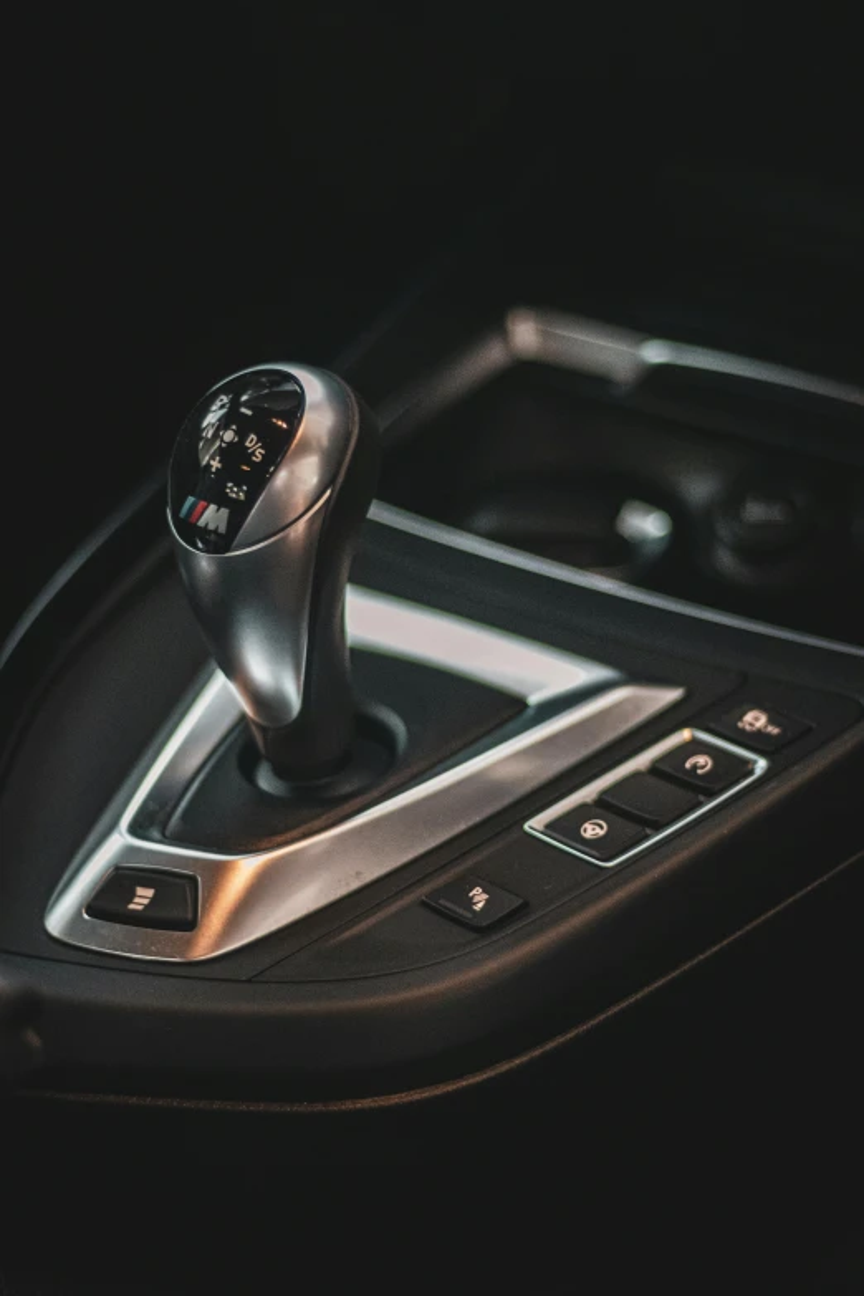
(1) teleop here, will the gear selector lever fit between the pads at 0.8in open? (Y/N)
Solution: N
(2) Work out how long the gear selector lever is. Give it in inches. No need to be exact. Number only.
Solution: 4
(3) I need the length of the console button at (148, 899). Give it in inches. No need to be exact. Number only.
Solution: 1
